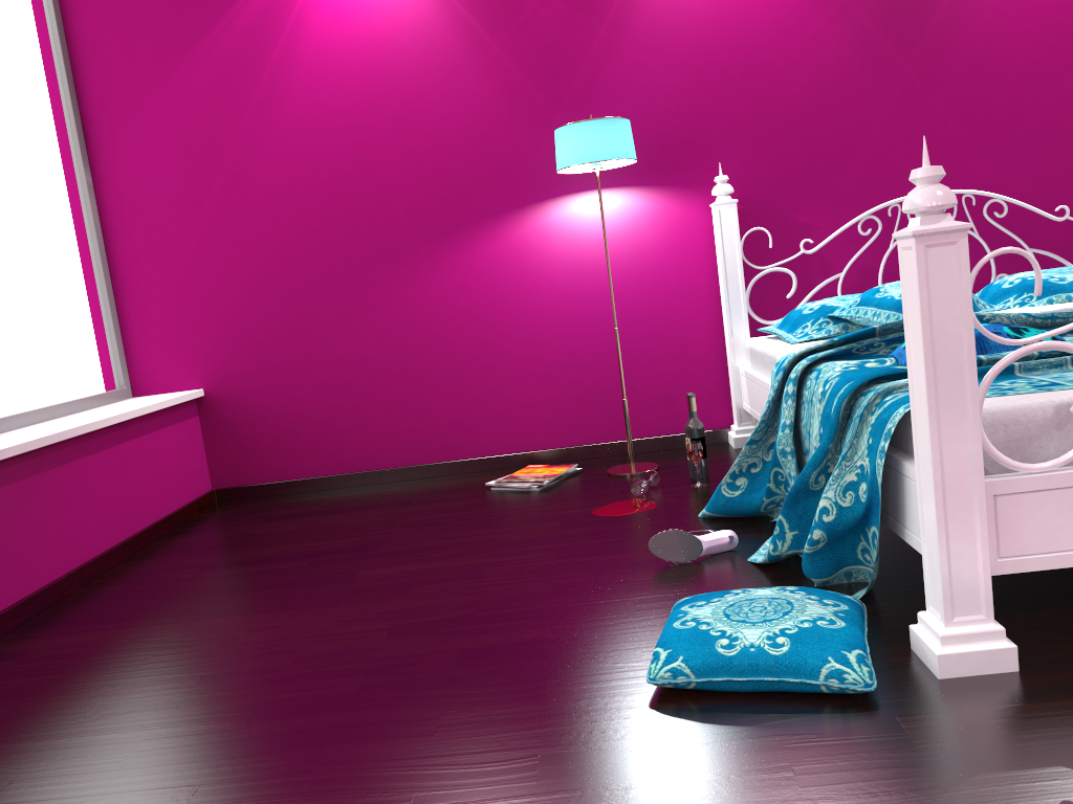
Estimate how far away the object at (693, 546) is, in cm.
246.2
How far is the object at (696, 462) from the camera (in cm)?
322.4
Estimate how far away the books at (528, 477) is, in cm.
366.6
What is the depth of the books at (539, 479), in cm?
366.8
